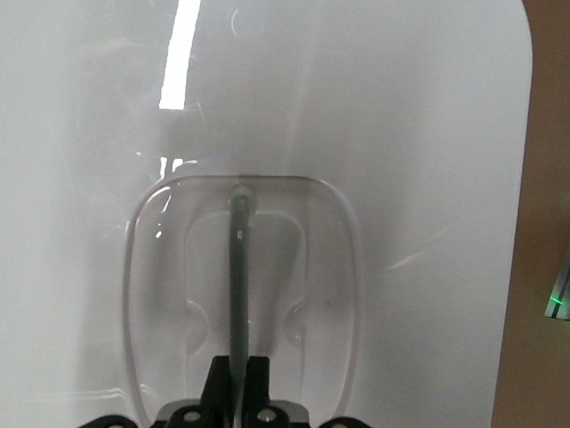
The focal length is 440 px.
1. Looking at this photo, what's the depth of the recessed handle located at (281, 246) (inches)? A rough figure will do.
It's about 8 in away.
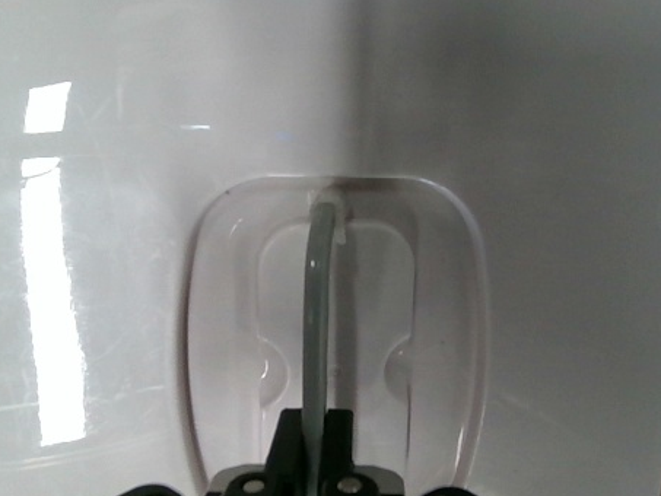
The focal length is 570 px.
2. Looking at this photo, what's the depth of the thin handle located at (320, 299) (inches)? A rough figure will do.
It's about 7 in away.
